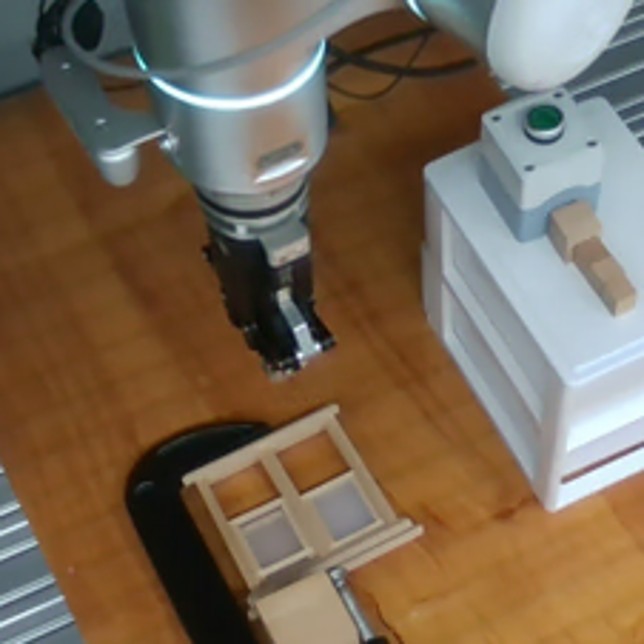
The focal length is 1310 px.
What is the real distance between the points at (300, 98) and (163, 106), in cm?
7.4
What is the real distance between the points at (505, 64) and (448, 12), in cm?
3.8
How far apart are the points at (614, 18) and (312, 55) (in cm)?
15.9
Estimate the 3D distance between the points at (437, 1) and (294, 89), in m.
0.09
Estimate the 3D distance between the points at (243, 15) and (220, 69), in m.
0.04
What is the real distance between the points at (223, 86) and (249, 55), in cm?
2.5
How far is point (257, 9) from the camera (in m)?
0.63
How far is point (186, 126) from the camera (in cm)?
70.5
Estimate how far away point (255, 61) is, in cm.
66.0
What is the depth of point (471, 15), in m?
0.64
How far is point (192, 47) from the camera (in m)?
0.65
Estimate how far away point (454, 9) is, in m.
0.65
